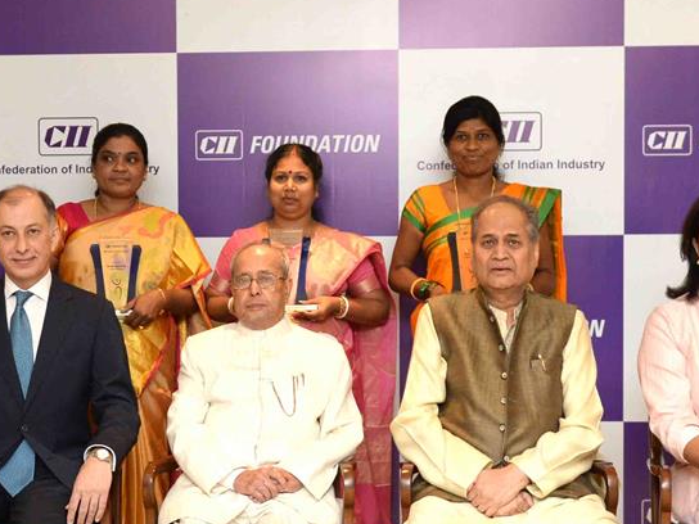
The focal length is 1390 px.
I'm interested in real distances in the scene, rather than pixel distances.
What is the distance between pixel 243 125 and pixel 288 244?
62 cm

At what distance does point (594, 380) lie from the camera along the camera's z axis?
12.7 ft

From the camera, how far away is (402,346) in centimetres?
528

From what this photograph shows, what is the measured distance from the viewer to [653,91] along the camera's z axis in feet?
16.9

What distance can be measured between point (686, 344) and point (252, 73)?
81.1 inches

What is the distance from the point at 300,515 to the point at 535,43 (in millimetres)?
2265

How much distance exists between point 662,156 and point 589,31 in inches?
20.9

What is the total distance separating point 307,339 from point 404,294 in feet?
3.85

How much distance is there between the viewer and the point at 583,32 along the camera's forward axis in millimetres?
5192

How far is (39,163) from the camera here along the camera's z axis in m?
5.25

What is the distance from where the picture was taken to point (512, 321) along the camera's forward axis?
13.0 feet

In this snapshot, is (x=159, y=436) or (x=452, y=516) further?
(x=159, y=436)

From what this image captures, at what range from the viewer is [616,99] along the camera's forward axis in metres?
5.16

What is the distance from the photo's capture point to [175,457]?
3915mm

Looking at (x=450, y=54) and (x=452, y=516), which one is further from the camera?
(x=450, y=54)

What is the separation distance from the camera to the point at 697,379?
12.9ft

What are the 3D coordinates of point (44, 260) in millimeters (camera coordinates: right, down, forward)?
(-882, -5, 3991)

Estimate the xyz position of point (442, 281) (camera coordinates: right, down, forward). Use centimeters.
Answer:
(32, 7, 483)

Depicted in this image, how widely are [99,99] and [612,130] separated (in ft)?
6.26

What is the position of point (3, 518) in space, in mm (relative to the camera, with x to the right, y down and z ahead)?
(-972, 718, 3824)

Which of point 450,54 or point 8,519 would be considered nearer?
point 8,519
